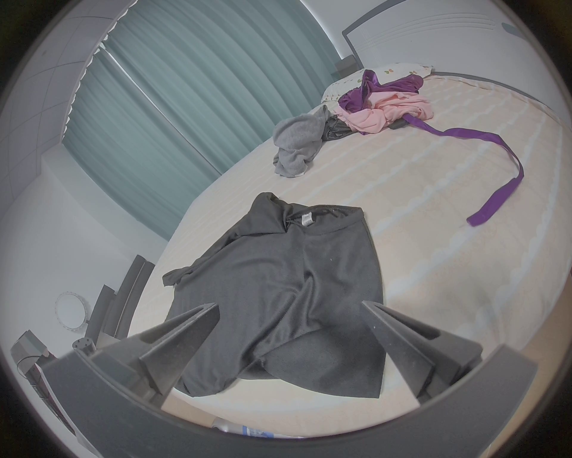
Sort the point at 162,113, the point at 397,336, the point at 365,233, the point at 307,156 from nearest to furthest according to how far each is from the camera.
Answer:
the point at 397,336 < the point at 365,233 < the point at 307,156 < the point at 162,113

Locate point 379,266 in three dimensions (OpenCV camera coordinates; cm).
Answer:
(10.5, 4.2, 15.4)

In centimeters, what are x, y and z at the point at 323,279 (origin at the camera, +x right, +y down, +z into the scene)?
(4.5, 6.0, 17.6)

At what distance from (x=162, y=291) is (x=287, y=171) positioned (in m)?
0.65

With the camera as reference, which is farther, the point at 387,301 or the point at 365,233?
the point at 365,233

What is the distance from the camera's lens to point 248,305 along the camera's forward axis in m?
0.22

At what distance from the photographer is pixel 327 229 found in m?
0.23

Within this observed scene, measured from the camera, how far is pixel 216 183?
3.949 feet

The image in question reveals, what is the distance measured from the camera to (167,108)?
1034 millimetres

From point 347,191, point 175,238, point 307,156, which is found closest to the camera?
point 347,191

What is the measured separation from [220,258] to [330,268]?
275mm

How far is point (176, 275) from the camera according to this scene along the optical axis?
1.376ft

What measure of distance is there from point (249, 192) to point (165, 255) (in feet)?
2.52

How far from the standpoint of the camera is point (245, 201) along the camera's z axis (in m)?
0.49

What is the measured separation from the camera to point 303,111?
126.3cm

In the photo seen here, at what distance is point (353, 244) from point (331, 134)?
1.306 feet

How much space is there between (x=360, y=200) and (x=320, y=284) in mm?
145

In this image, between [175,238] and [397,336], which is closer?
[397,336]

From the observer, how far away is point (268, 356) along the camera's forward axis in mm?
144

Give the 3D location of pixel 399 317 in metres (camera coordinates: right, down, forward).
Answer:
(0.058, 0.045, 0.062)

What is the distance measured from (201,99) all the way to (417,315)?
184.4 cm

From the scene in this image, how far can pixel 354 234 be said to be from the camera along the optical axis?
195 millimetres

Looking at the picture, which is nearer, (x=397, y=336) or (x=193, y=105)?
(x=397, y=336)
